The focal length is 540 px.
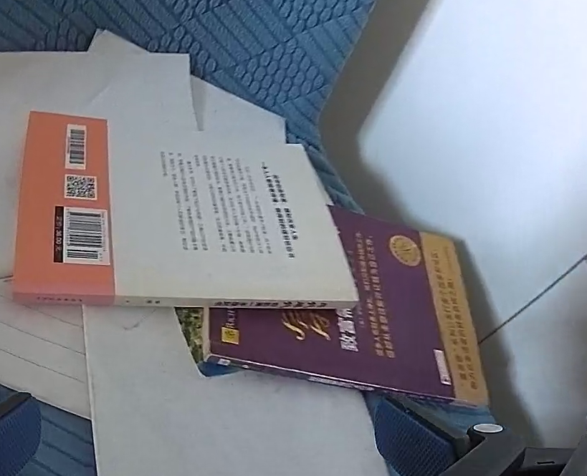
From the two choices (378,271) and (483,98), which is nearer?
(378,271)

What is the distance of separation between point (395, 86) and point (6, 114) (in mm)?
375

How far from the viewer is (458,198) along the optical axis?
19.65 inches

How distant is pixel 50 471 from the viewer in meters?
0.217

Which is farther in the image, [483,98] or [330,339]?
[483,98]

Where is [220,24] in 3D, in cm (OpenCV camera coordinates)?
(-5.2, -16.6, 39.2)

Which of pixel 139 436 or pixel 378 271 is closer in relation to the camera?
pixel 139 436

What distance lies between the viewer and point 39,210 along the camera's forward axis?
283 millimetres

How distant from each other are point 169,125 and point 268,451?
24.7 cm

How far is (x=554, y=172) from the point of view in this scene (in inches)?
16.40

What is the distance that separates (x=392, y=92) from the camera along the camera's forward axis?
53.9cm

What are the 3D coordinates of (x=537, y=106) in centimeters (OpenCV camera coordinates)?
(21.2, -11.3, 41.9)

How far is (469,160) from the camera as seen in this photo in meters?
0.484

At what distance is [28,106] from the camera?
328mm

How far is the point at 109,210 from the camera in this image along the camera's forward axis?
0.305 metres

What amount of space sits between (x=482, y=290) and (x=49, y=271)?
0.384 m

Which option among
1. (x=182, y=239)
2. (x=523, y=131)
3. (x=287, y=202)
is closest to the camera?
(x=182, y=239)

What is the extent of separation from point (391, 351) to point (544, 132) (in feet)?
0.767

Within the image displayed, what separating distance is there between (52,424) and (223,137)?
260 millimetres

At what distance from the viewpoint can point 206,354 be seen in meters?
0.287

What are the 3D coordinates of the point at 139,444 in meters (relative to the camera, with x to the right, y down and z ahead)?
(-0.074, 0.102, 0.243)

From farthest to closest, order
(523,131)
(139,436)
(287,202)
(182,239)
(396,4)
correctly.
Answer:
(396,4) → (523,131) → (287,202) → (182,239) → (139,436)

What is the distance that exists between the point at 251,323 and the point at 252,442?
0.070m
